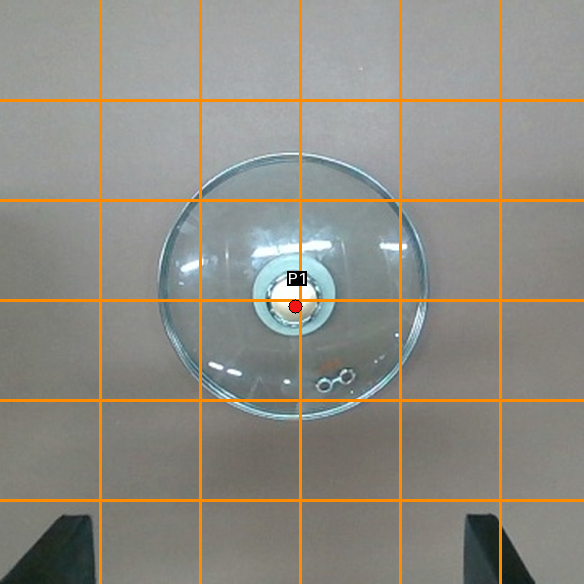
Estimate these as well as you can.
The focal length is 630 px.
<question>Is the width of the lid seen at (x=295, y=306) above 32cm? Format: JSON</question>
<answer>{"value": false}</answer>
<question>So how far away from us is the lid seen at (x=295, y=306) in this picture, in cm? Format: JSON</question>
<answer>{"value_cm": 50.3}</answer>
